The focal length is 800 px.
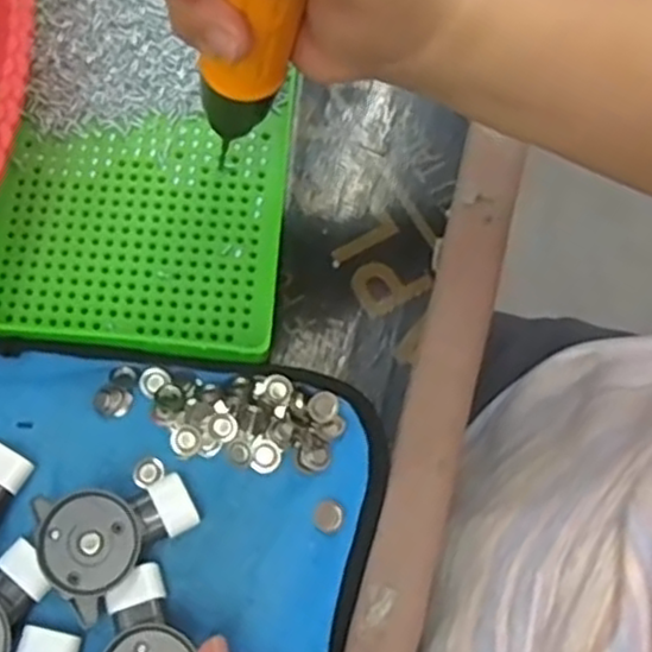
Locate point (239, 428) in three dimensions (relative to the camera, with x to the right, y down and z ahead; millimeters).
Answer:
(-40, 46, 360)

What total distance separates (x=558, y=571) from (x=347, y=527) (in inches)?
3.44

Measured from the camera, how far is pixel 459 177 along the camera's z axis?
0.397m

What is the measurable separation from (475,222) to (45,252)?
209 mm

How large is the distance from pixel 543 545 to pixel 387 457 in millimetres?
74

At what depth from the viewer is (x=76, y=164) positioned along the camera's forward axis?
385 millimetres

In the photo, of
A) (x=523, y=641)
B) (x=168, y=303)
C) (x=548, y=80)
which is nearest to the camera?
(x=548, y=80)

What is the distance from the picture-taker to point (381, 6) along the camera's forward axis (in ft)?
0.763

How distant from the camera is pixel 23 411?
36.2 centimetres

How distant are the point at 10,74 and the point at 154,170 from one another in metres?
0.088

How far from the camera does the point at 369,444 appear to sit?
0.362 metres

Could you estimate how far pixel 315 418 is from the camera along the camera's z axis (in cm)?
36.3

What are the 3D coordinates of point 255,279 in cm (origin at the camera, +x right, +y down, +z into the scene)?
(-3.3, -2.2, 37.5)

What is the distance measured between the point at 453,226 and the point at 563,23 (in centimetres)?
12.4

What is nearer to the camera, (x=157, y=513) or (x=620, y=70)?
(x=620, y=70)

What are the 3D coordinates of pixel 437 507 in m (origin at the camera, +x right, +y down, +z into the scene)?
(0.049, 0.081, 0.358)

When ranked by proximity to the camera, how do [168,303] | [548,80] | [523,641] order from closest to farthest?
[548,80] → [523,641] → [168,303]

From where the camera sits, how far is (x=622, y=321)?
1.159 meters

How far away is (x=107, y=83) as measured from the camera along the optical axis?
39.2 centimetres

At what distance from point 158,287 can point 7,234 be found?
0.080 meters

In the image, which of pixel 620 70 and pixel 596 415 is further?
pixel 596 415

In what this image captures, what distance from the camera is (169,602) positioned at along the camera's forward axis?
0.342 meters

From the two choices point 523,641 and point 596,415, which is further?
point 596,415
